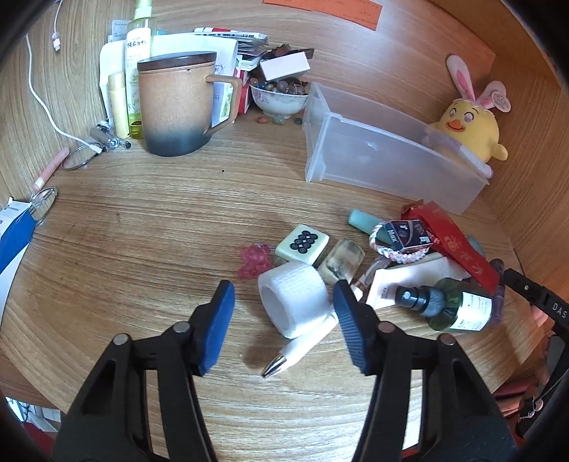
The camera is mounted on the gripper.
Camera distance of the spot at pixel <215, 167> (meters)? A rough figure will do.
~0.22 m
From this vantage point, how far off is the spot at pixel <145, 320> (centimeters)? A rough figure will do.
~11 cm
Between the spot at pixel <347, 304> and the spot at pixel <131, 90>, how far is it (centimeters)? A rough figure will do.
~32 cm
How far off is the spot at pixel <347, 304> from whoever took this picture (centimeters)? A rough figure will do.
~9 cm
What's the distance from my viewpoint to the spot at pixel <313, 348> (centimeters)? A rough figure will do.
~12 cm
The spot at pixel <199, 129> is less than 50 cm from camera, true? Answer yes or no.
Yes
